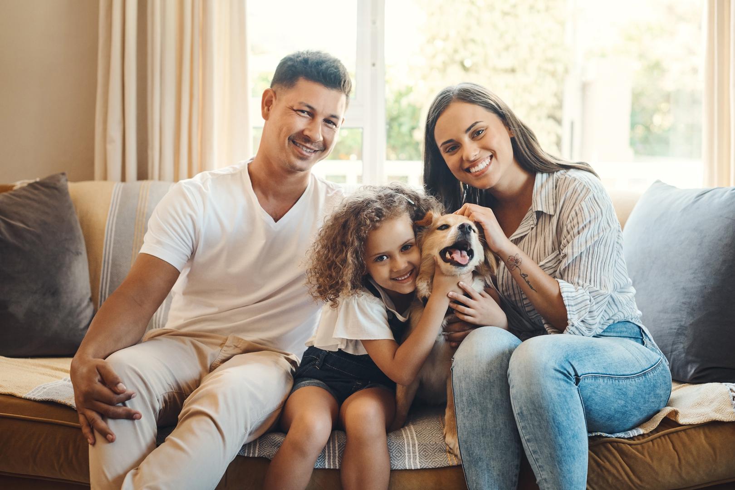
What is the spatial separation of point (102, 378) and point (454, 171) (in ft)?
3.47

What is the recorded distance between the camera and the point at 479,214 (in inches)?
54.6

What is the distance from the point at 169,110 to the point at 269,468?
5.60ft

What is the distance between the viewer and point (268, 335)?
5.25 ft

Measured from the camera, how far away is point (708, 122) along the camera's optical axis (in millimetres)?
2557

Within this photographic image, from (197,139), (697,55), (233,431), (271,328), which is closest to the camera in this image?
(233,431)

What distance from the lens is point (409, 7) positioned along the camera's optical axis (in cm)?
301

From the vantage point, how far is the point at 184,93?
2375 millimetres

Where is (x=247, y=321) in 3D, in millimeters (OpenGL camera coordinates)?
(-348, -223, -1592)

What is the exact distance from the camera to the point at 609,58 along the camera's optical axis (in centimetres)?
366

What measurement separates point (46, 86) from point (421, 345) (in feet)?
7.28

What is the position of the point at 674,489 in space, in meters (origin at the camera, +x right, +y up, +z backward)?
(0.73, -0.58, -1.30)

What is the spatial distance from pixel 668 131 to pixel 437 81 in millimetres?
1549

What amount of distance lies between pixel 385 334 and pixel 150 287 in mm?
636

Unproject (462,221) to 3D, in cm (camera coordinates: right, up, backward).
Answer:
(24, 6, -136)

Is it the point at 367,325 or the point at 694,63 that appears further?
the point at 694,63

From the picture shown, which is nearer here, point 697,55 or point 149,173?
point 149,173

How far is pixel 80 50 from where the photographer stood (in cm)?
250

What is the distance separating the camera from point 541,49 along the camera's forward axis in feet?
13.2

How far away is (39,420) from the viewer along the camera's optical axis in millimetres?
1374

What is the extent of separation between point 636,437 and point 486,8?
3.12 meters

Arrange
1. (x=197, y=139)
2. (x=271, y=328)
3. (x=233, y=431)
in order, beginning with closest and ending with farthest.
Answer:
(x=233, y=431), (x=271, y=328), (x=197, y=139)

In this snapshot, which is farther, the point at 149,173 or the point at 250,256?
the point at 149,173
